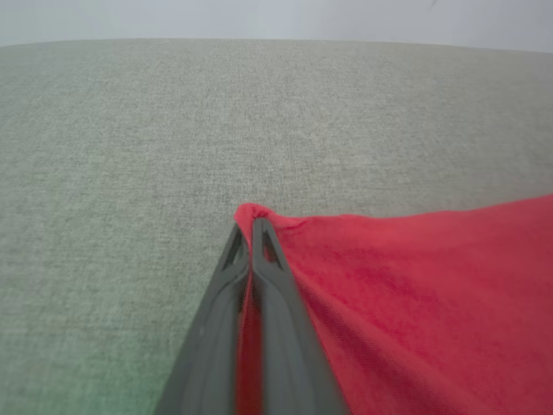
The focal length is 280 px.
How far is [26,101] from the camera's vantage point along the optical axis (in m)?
0.149

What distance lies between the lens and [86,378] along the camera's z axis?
0.070 meters

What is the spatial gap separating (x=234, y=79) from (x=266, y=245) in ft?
0.410

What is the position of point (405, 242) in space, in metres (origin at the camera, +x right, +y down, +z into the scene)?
(0.049, 0.014, 0.110)

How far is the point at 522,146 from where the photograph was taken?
16.3cm

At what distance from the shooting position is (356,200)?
0.120 meters

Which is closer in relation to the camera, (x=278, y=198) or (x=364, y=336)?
(x=364, y=336)

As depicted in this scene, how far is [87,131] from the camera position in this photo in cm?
13.3

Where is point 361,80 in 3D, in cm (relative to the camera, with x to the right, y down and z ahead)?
(5.6, -8.3, 19.2)

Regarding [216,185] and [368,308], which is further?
[216,185]

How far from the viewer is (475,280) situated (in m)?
0.106

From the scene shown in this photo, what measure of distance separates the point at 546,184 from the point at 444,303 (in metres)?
0.098

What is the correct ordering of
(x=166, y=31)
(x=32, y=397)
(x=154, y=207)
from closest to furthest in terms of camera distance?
(x=32, y=397) → (x=154, y=207) → (x=166, y=31)

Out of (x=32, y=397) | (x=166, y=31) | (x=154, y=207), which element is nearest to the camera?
(x=32, y=397)

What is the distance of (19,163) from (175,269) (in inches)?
3.83

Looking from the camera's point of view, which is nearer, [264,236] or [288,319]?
[288,319]

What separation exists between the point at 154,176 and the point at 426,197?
118 millimetres

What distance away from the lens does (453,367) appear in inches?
3.41

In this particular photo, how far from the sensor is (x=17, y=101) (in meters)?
0.148

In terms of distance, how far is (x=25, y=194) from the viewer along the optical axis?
105 mm

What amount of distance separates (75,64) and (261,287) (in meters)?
0.209

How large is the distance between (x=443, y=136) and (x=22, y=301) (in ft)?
0.661

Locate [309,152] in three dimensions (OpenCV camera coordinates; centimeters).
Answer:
(1.6, -2.6, 13.6)
